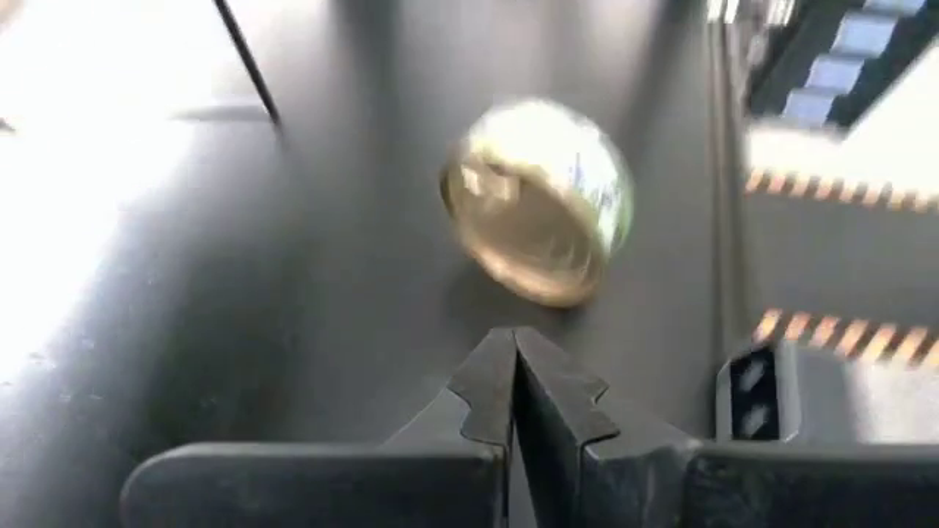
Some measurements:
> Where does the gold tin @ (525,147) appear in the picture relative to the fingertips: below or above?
Above
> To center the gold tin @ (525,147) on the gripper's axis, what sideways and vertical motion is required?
Right 1.0 centimetres / up 3.7 centimetres
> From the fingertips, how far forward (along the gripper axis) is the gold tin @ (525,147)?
Roughly 8.7 centimetres
